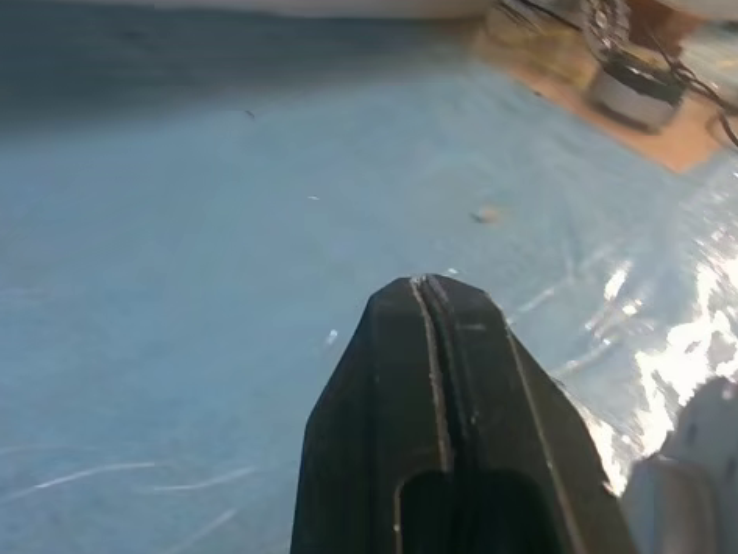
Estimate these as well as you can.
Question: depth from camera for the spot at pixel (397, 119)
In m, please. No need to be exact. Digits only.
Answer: 0.46

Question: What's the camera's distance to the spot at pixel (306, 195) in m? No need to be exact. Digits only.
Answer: 0.34

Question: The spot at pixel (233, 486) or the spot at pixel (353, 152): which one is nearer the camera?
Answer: spot at pixel (233, 486)

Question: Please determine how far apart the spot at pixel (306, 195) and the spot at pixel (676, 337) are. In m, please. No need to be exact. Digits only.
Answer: 0.21

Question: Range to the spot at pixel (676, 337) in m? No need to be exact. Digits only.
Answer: 0.33

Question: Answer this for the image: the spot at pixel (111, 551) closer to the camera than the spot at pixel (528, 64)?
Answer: Yep.

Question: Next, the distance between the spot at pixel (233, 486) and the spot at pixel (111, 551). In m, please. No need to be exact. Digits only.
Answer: 0.04

